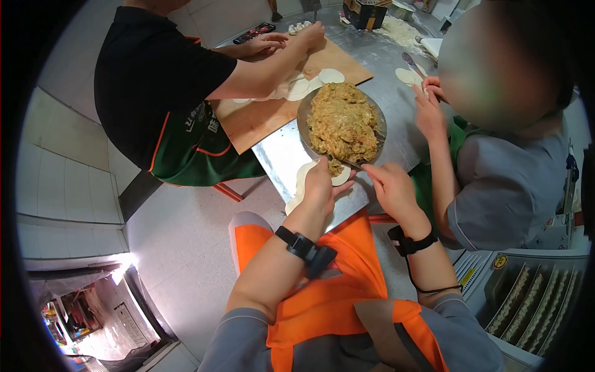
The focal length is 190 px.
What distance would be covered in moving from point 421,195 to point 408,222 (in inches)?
10.34

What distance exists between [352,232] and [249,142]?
0.38 m

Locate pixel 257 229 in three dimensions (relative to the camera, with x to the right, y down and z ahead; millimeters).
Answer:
(-164, 126, 634)

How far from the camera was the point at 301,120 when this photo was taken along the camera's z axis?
43.6 centimetres

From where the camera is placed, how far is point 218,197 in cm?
107.7

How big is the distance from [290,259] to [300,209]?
89 millimetres

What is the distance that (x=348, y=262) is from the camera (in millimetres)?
476

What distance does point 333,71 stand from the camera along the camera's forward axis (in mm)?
489

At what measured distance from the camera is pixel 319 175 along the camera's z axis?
13.84 inches

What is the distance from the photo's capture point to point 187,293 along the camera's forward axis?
3.104 ft

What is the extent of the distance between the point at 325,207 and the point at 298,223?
0.196 ft

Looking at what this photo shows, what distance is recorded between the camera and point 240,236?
1.951 feet

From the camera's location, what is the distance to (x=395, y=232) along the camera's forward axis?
381mm

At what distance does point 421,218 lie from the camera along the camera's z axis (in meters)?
0.31

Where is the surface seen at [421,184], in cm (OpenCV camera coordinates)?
(36.5, -2.6, 51.7)

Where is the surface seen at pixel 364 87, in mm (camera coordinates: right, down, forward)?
(180, -319, 493)

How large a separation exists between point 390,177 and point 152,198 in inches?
57.95
